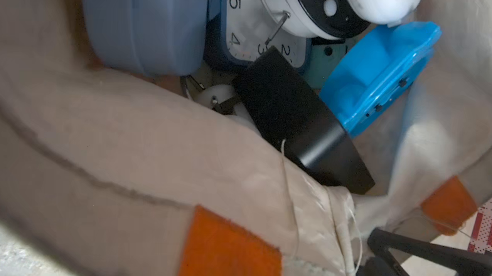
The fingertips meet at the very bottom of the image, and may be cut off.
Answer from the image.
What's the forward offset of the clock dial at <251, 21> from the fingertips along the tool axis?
~180 mm
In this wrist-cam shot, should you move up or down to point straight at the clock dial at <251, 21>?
up
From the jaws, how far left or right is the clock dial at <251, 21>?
27 mm to the left
